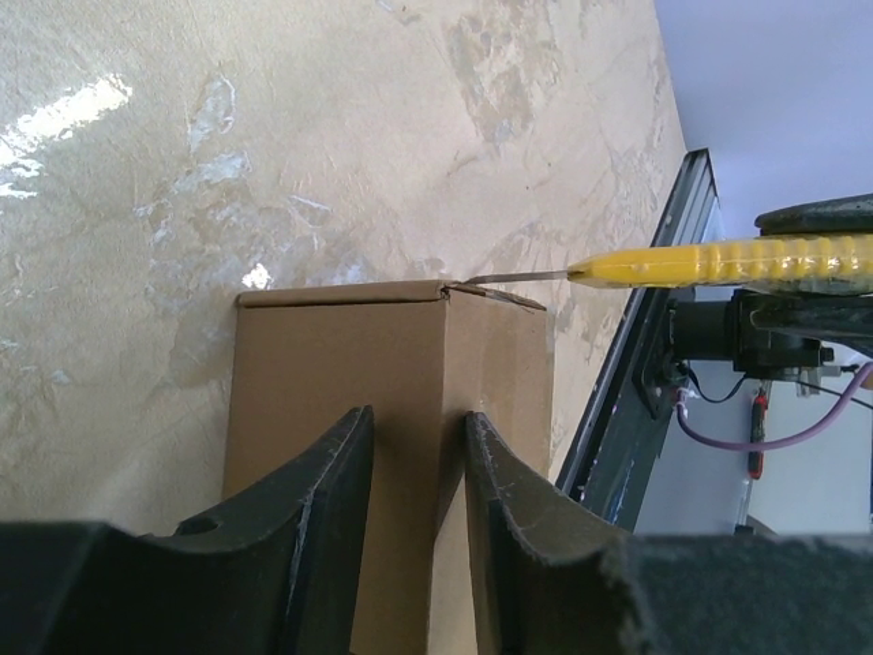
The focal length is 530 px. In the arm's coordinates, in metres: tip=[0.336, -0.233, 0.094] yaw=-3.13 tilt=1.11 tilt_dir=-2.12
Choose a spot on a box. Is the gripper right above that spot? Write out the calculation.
Box: at (431, 351)
Where the gripper would land: (415, 419)
Offset right in the picture ≈ -0.002 m
Offset up in the picture ≈ 0.019 m
Picture right, in the arm's axes = (cos(yaw), sin(yaw)) = (cos(-3.13), sin(-3.13)) = (-1.000, -0.012)
Picture up, in the arm's axes = (-sin(yaw), cos(yaw)) = (0.012, -1.000)
Move = offset right × picture right + offset up × picture up = -0.002 × (-1.000, -0.012) + 0.019 × (0.012, -1.000) = (0.002, -0.019) m
Goal = tip + move = (0.336, -0.233) + (0.002, -0.019) = (0.338, -0.252) m
Length of the move = √(0.002² + (-0.019)²) = 0.019 m
Lined up (within 0.02 m)? 0.019 < 0.02, so yes
